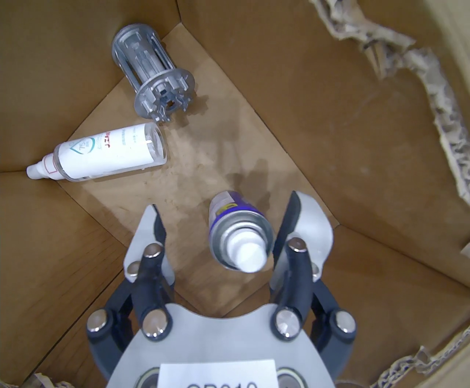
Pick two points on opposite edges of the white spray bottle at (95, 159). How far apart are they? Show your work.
Physical span ≈ 4.0 cm
Opposite edges: (91, 136), (100, 178)
Apparent span = √((100 − 91)² + (178 − 136)²) = 43 px
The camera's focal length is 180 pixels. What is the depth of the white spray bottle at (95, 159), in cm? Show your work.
Distance = focal length × physical span ÷ apparent span = 180 × 4.0 ÷ 43 = 16.7 cm
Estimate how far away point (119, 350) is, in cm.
6.0
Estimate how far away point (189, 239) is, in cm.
21.2
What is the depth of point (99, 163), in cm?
16.0
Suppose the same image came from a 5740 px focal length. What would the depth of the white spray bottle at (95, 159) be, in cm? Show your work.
Distance = focal length × physical span ÷ apparent span = 5740 × 4.0 ÷ 43 = 534.0 cm
